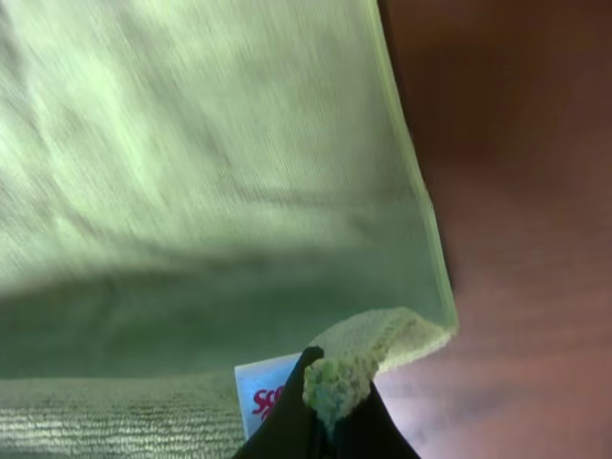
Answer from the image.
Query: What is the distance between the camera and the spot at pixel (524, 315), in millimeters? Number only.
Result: 149
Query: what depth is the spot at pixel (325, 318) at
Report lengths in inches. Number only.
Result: 6.3
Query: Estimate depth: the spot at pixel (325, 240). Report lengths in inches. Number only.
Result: 6.3
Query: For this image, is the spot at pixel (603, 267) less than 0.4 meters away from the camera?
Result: Yep.
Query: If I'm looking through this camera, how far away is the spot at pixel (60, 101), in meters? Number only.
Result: 0.171
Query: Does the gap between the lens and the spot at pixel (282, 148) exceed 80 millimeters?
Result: Yep.
